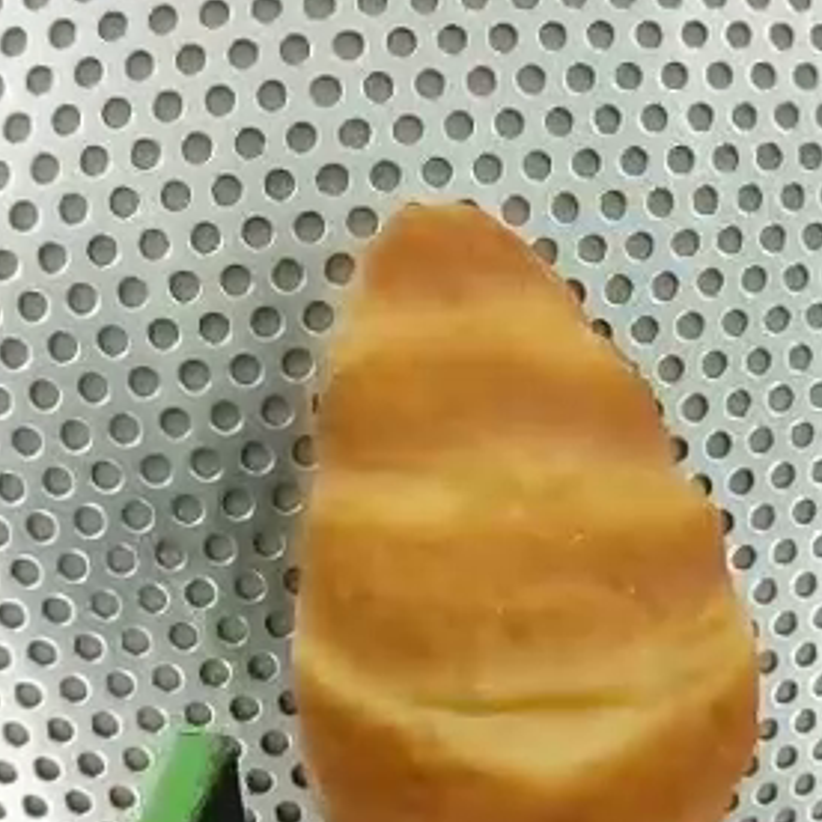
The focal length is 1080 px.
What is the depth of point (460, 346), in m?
0.136
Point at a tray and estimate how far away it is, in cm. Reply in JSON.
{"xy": [19, 78], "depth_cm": 14.5}
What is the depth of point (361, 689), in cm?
13.7
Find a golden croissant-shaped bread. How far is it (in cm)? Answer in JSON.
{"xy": [528, 659], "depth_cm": 13.2}
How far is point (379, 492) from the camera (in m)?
0.135
